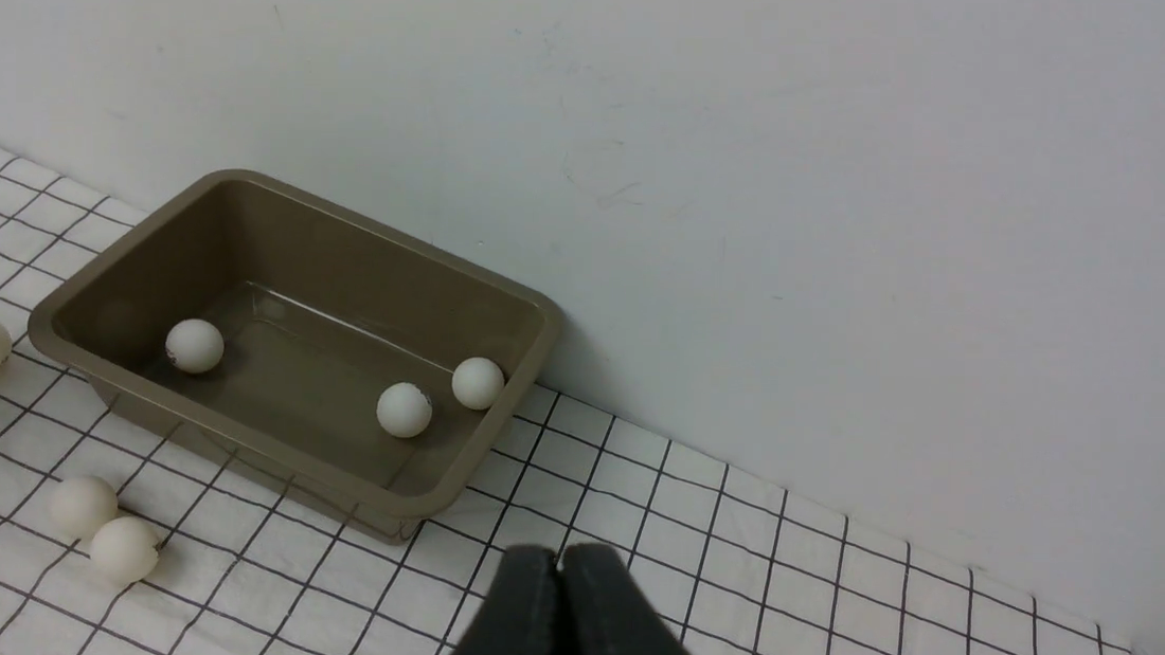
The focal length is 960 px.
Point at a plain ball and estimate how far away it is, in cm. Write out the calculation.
Location: (406, 404)
Opposite edges: (384, 391), (423, 430)
Size in the image = sqrt((423 - 384)**2 + (430 - 391)**2) = 55 px
Actual size ~ 4.0 cm
Distance from the camera = focal length * actual size / size in the image = 960 * 4.0 / 55 = 69.8 cm
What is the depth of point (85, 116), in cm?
82.0
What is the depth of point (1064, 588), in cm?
70.1
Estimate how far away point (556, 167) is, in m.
0.651
